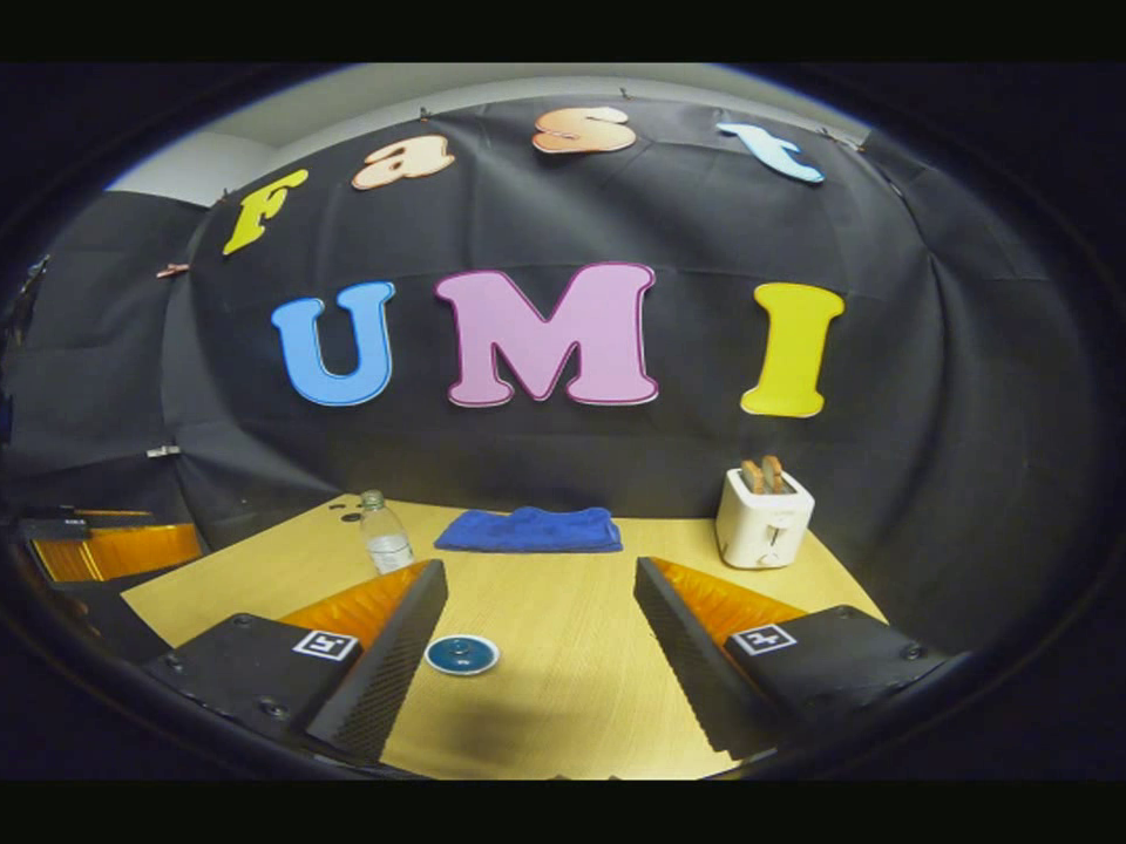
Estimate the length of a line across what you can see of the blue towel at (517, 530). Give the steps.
Real span ~ 32.9 cm
Endpoints: (446, 530), (617, 530)
Span in pixels = 617 - 446 = 171 px
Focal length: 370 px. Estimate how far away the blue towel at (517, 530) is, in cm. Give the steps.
Depth = focal length * real span / span in pixels = 370 * 32.9 / 171 = 71.2 cm
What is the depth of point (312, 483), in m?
0.867
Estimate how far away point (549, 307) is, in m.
0.611
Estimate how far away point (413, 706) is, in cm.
28.7
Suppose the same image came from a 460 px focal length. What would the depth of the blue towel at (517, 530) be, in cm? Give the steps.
Depth = focal length * real span / span in pixels = 460 * 32.9 / 171 = 88.5 cm
